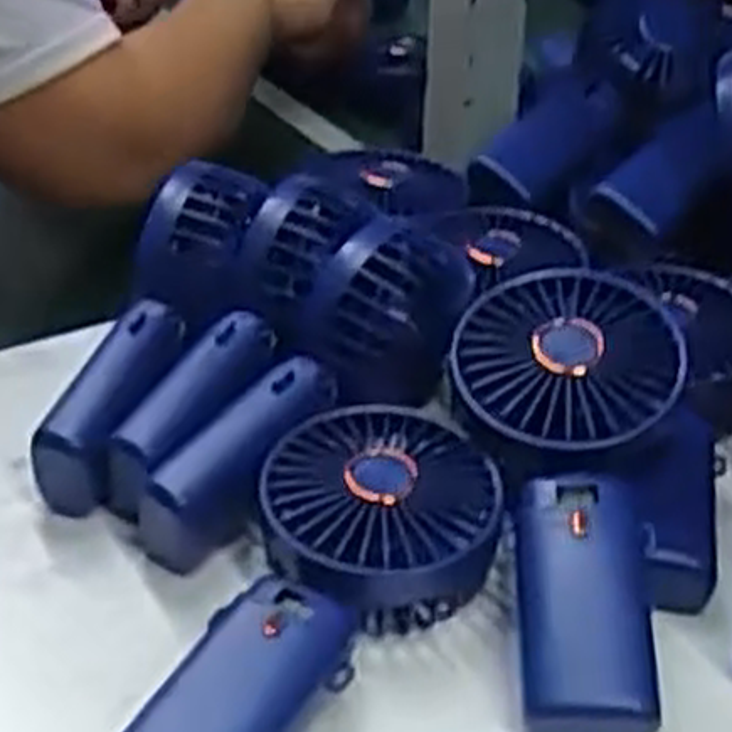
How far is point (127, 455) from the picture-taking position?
50.1cm

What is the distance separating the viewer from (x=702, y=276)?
62.1 cm

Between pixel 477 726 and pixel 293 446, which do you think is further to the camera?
pixel 293 446

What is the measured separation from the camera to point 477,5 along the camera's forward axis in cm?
68.8

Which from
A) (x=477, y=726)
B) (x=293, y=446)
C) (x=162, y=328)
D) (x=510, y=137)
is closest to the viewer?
(x=477, y=726)

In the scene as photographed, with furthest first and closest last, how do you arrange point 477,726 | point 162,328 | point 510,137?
point 510,137 > point 162,328 > point 477,726

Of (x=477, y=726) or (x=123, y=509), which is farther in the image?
(x=123, y=509)

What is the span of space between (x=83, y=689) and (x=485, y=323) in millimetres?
201

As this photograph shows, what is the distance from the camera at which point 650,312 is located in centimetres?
51.6

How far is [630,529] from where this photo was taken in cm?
47.1

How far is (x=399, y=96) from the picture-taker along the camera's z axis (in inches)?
37.69

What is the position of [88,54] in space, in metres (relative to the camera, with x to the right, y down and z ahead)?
(-0.142, -0.160, 0.678)

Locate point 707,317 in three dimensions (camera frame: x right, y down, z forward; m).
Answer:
(0.149, -0.022, 0.593)

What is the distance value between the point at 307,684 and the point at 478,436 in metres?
0.119

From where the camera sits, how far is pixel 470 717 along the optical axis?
45.5 cm

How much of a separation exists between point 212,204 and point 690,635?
0.865 feet

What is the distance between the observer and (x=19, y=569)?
50.3cm

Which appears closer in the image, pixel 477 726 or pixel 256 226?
pixel 477 726

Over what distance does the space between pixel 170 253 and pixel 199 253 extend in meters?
0.012

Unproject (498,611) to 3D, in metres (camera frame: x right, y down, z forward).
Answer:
(0.048, 0.089, 0.493)

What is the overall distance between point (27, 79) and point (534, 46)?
46.9 centimetres

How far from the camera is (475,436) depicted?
0.504 meters
